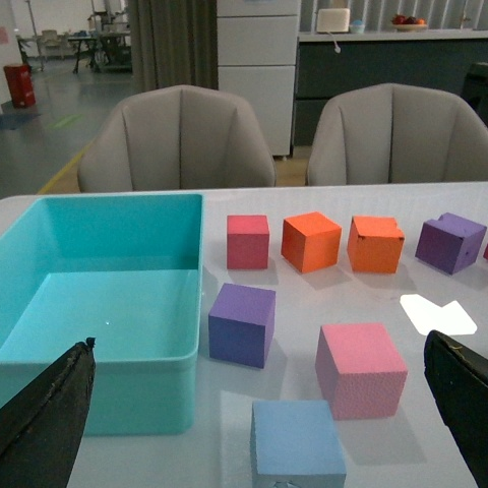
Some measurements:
> From the wrist camera view, is the blue block seen at (296, 449) on the gripper's left side? True or false?
False.
> How far does the hand need to go straight ahead to be even with the blue block seen at (296, 449)?
Approx. 9.7 cm.
> which way in the cam pic up or down so the jaws face the blue block seen at (296, 449)
Down from the camera's view.
